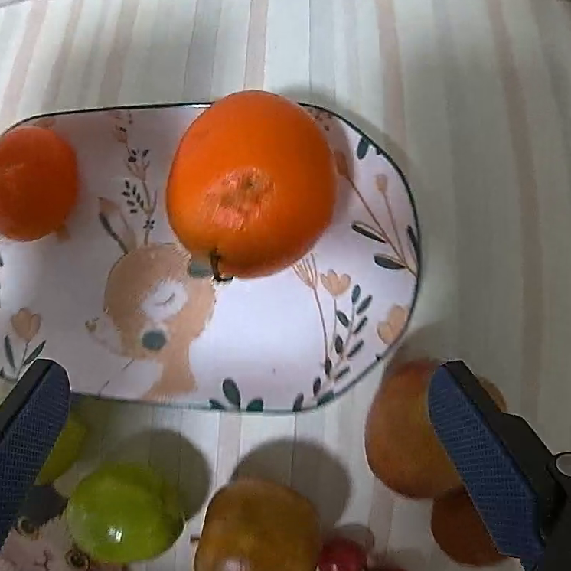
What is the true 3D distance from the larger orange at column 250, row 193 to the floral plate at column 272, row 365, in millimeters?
Looks like 96 mm.

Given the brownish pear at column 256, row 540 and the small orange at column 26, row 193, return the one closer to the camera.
The closer one is the brownish pear.

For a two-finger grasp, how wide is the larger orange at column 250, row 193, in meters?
Close to 0.08 m.

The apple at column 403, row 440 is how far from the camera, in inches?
7 in or so.

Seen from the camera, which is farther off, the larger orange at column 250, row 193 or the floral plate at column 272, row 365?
It would be the floral plate.

